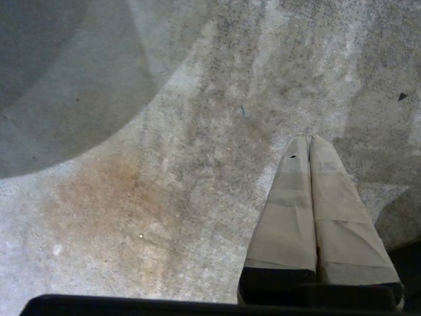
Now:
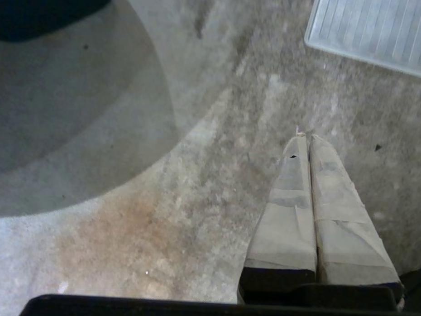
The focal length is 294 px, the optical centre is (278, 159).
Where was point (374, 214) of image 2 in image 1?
[391, 176]
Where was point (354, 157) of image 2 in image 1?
[372, 108]
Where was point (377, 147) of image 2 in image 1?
[401, 96]
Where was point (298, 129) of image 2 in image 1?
[303, 74]
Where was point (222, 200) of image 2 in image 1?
[215, 160]
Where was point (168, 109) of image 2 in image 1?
[138, 51]
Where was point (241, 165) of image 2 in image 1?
[234, 119]
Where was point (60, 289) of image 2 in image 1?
[55, 251]
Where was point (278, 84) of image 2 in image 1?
[277, 13]
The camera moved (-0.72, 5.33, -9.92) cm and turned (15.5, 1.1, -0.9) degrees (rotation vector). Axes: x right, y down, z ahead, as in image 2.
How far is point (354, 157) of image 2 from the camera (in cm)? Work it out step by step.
Match in image 1: (372, 108)
Lens distortion: small
With the camera's turn undone = (372, 108) rotated by (-15.5, -1.1, 0.9) degrees = (365, 190)
Parallax in y = 190 - 157 = 33 px
Pixels from centre = 190 - 159 = 31 px
Depth = (focal length * move down - pixels from centre * move ahead) / parallax = (294 * 5.33 - 31 * (-9.92)) / 33 = (1567.02 - (-307.52)) / 33 = 1874.54 / 33 = 56.8 cm
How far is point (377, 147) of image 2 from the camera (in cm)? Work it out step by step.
Match in image 1: (401, 96)
Lens distortion: small
With the camera's turn undone = (401, 96) rotated by (-15.5, -1.1, 0.9) degrees = (392, 178)
Parallax in y = 178 - 147 = 31 px
Pixels from centre = 178 - 159 = 19 px
Depth = (focal length * move down - pixels from centre * move ahead) / parallax = (294 * 5.33 - 19 * (-9.92)) / 31 = (1567.02 - (-188.48)) / 31 = 1755.5 / 31 = 56.6 cm
